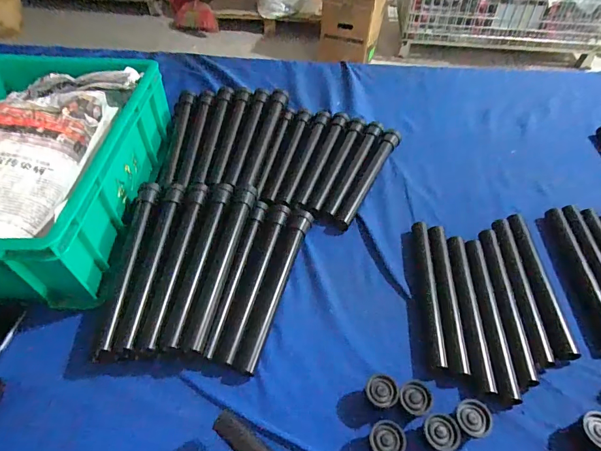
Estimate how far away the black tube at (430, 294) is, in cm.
50.7
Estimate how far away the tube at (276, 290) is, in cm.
51.0
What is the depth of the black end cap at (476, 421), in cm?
40.0
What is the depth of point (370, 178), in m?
0.638
